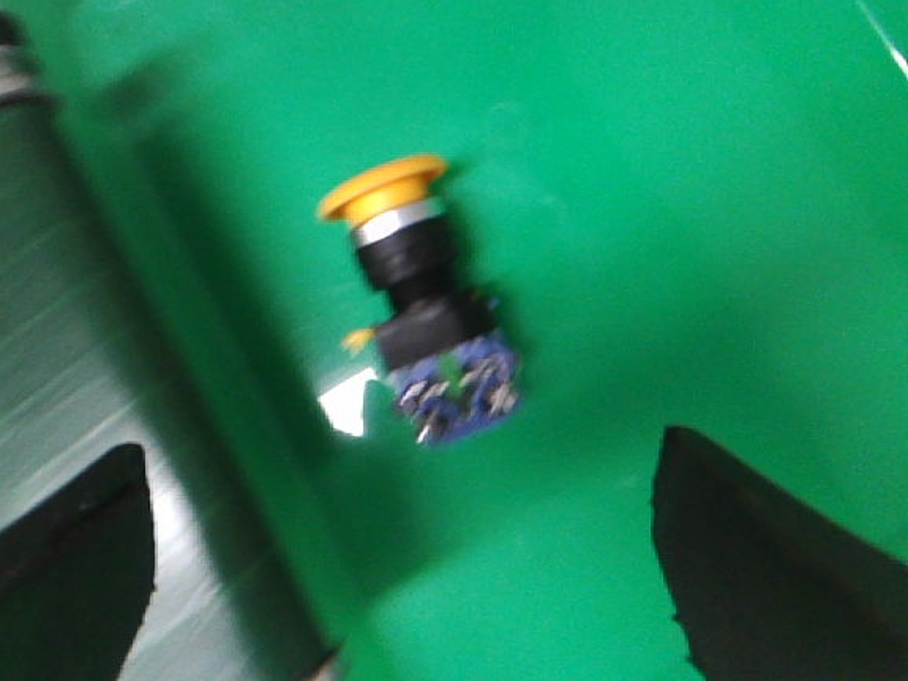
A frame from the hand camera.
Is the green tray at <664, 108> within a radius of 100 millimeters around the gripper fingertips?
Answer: No
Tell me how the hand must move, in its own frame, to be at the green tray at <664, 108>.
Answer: Right 78 millimeters; up 37 millimeters; forward 147 millimeters
